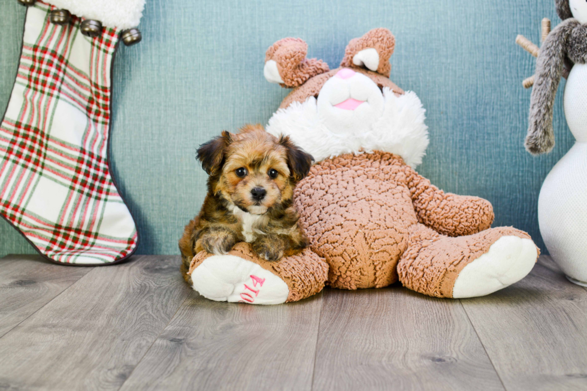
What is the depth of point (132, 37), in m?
2.21
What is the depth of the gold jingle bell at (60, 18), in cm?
215.2
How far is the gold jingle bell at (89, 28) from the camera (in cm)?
215.0
